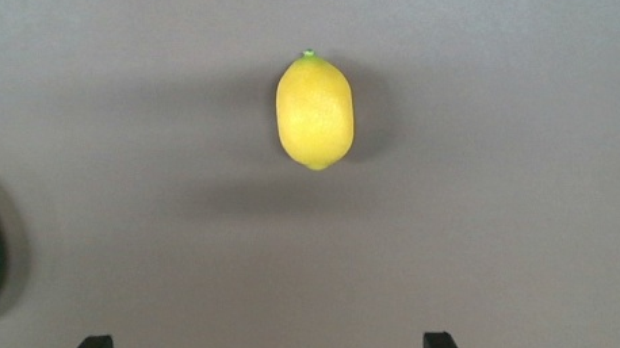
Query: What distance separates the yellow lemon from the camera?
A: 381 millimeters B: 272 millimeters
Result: A: 381 millimeters
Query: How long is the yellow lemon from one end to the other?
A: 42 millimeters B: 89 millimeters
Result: B: 89 millimeters
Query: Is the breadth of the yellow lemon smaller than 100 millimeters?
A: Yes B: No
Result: A: Yes
